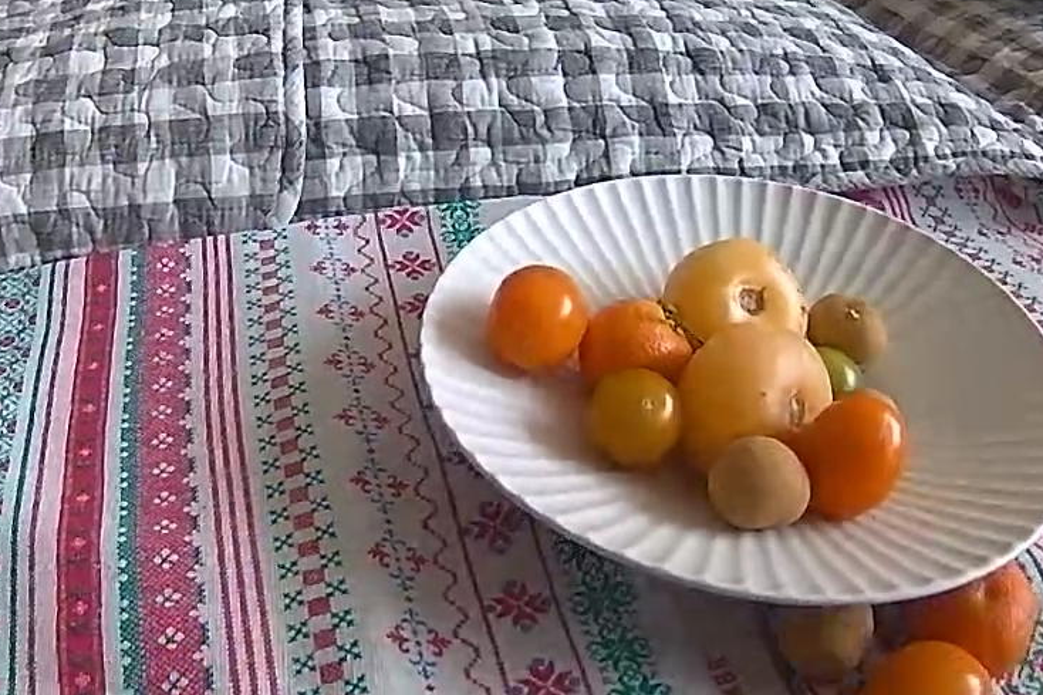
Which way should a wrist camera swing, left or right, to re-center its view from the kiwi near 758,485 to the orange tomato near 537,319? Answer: left
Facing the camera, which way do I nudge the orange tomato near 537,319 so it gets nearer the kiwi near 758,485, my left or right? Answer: left
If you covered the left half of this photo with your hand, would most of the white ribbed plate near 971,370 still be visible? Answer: yes
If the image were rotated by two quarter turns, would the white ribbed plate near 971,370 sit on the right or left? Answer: left
